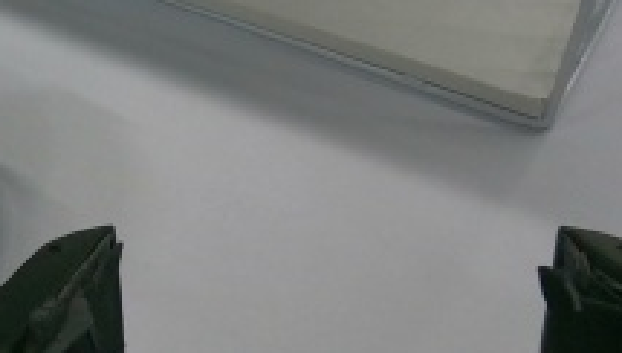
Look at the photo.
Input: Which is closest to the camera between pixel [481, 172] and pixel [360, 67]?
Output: Pixel [481, 172]
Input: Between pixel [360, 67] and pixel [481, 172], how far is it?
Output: Approximately 78 millimeters
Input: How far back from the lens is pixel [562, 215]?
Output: Approximately 239 millimeters
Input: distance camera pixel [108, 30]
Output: Approximately 330 millimeters
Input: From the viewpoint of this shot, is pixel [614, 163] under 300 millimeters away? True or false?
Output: True
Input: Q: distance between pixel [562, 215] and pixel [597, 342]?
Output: Approximately 164 millimeters
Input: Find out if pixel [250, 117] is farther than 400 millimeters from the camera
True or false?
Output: False
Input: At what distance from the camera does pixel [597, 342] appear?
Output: Approximately 85 millimeters
